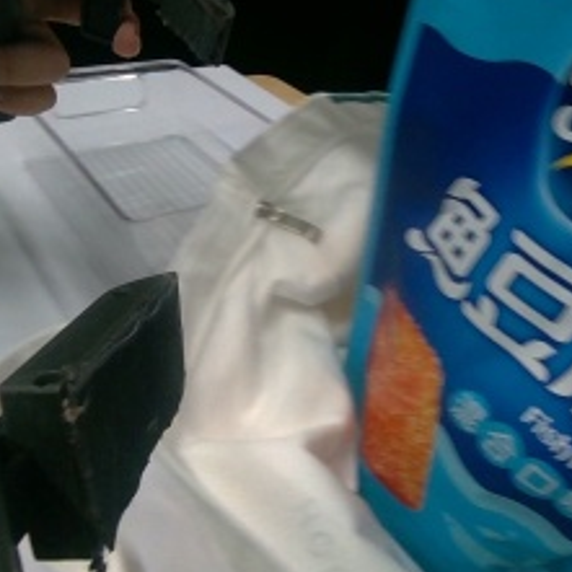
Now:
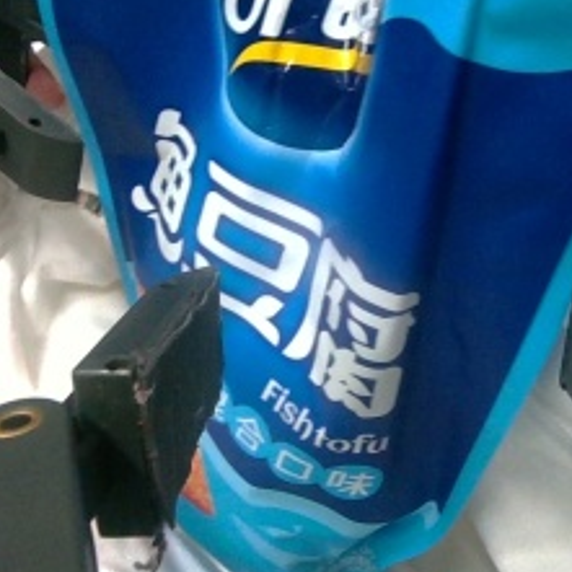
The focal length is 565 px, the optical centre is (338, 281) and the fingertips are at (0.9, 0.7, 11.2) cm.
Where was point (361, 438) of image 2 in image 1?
out of view
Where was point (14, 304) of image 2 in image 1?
[249, 311]
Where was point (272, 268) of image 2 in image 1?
[552, 321]
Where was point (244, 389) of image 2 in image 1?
[503, 410]
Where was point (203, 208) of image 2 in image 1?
[498, 263]
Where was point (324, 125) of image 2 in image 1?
out of view
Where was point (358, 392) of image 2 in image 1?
out of view
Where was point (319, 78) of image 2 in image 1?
out of view
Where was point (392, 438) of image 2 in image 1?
out of view
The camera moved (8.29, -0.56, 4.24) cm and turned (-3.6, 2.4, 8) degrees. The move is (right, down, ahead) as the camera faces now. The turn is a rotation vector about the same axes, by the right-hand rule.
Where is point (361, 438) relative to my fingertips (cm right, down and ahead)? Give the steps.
Match in image 1: out of view, so can't triangulate
Depth ≈ 14.6 cm
Right of the camera = (x − centre x) × depth / focal length = (361 − 338) × 14.6 / 565 = 0.6 cm
Down from the camera = (y − centre y) × depth / focal length = (438 − 281) × 14.6 / 565 = 4.1 cm
From the fingertips = (right, down, depth) − fingertips = (0.6, 4.1, 14.6) − (0.9, 0.7, 11.2) = (-0.3, 3.4, 3.4) cm
Would closing now pinch that exact spot? no
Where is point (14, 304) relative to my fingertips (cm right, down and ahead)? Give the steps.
Match in image 1: (249, 311)
Lens distortion: small
Corrected for the turn = (249, 311) rotated by (3.6, -2.4, -8) degrees = (227, 289)
Disparity in x = 227 − 14 = 213 px
Pixels from centre = 227 − 338 = -111 px
Depth = (focal length × move right − pixels from centre × move ahead) / disparity = (565 × 8.29 − (-111) × 4.24) / 213 = (4683.85 − (-470.64)) / 213 = 5154.49 / 213 = 24.2 cm
Right of the camera = (x − centre x) × depth / focal length = (14 − 338) × 24.2 / 565 = -13.9 cm
Down from the camera = (y − centre y) × depth / focal length = (304 − 281) × 24.2 / 565 = 1.0 cm
From the fingertips = (right, down, depth) − fingertips = (-13.9, 1.0, 24.2) − (0.9, 0.7, 11.2) = (-14.8, 0.3, 13.0) cm
Would closing now pinch that exact spot? no
